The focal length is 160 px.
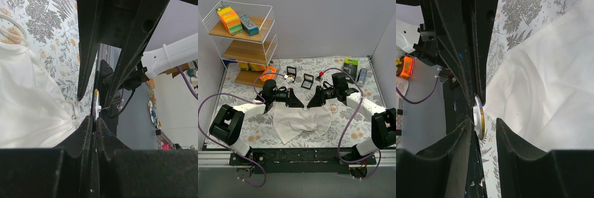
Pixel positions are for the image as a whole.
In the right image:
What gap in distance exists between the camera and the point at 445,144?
84 mm

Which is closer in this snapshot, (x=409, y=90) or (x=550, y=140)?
(x=550, y=140)

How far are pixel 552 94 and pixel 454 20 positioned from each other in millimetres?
212

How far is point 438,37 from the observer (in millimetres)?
159

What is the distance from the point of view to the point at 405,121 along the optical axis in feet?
2.42

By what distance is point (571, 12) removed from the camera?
29.9 centimetres

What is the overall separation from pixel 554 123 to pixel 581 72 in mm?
91

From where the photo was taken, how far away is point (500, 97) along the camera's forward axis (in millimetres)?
365

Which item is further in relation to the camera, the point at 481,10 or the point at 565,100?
the point at 565,100

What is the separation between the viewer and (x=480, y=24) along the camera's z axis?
0.428 feet

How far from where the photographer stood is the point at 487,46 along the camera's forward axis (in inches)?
5.45

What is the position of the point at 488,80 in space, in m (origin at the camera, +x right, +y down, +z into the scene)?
(-0.017, -0.046, 0.410)

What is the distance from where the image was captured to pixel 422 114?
62.0 centimetres

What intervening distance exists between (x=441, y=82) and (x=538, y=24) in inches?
14.81

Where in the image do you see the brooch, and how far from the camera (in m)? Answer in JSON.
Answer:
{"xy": [479, 118], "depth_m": 0.137}

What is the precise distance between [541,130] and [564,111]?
4.7cm

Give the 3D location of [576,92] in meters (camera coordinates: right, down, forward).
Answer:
(0.128, -0.011, 0.261)
